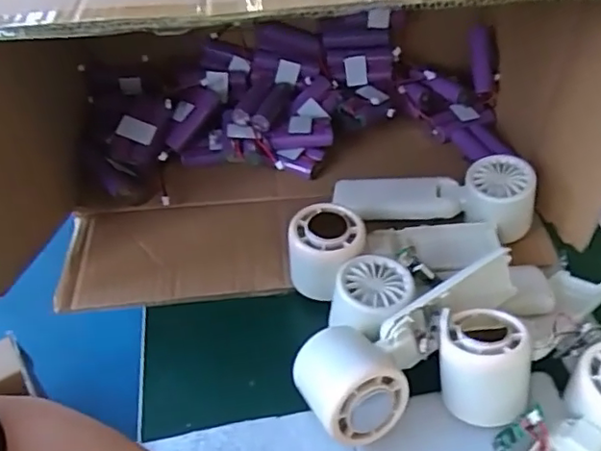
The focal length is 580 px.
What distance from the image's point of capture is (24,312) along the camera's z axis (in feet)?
4.703

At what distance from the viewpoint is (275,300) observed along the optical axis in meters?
0.460

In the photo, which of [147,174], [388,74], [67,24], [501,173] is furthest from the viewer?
[388,74]

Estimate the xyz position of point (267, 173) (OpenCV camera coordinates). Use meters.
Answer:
(-0.029, -0.048, 0.539)

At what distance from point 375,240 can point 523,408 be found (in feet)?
0.528

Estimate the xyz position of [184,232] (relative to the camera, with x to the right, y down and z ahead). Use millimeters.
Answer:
(-98, 6, 501)

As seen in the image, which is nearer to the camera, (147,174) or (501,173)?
(501,173)

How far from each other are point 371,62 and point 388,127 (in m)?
0.066

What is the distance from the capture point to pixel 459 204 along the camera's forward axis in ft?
1.538

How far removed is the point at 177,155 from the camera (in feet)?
1.781

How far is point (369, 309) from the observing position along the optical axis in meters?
0.379

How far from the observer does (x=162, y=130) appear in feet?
1.750

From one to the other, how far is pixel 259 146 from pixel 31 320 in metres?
1.113

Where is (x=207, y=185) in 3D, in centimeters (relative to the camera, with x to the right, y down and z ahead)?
(-8.4, -3.7, 53.3)

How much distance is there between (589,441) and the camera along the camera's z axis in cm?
33.5

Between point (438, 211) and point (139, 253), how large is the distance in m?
0.249

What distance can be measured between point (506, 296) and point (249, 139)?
0.854 ft

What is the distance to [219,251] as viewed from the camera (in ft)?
1.573

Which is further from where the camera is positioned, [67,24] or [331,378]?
[331,378]

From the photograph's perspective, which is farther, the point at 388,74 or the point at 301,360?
the point at 388,74

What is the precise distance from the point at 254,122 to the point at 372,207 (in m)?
0.136

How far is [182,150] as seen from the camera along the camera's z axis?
1.780 ft

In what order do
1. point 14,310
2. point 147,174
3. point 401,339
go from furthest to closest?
point 14,310
point 147,174
point 401,339
